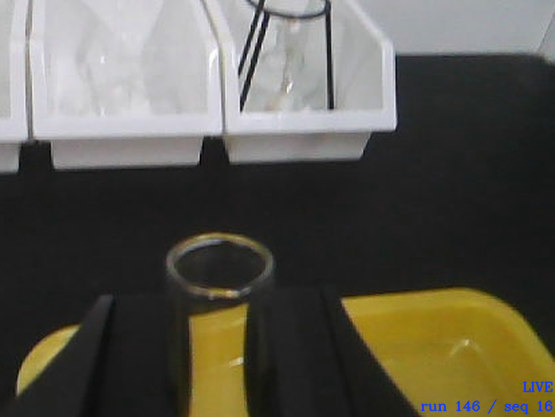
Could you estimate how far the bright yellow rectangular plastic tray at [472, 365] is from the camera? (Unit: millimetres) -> 474 millimetres
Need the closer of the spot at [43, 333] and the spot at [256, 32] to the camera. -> the spot at [43, 333]
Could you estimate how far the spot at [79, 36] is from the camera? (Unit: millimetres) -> 676 millimetres
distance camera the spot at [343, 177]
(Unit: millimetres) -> 617 millimetres
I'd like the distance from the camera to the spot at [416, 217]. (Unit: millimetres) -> 588 millimetres
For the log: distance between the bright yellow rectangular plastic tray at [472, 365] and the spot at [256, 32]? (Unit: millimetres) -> 355 millimetres
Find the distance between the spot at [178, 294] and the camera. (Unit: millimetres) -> 114 millimetres
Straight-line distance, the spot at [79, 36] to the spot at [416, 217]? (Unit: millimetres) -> 388 millimetres
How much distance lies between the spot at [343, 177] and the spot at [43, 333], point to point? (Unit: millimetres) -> 305 millimetres
